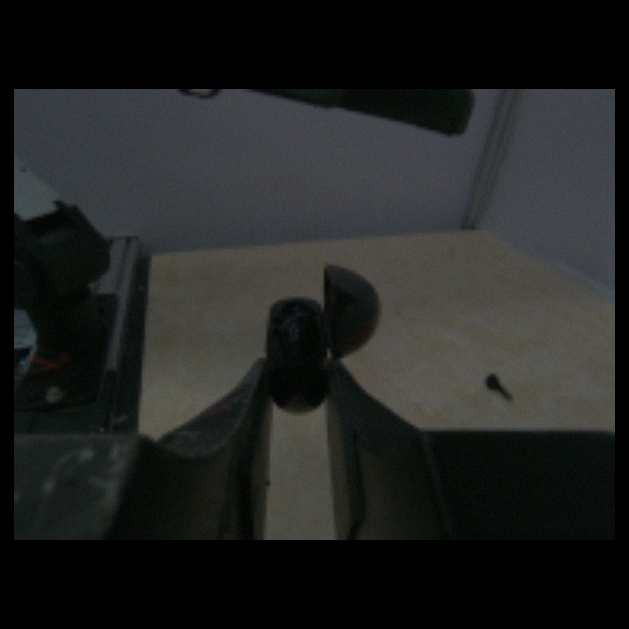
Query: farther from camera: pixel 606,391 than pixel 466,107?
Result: yes
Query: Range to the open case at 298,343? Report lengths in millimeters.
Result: around 117 millimeters
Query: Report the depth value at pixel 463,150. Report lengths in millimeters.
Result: around 768 millimeters
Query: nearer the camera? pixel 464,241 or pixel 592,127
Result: pixel 592,127
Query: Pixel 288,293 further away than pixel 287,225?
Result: no
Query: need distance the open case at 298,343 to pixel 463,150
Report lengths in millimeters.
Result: around 809 millimeters
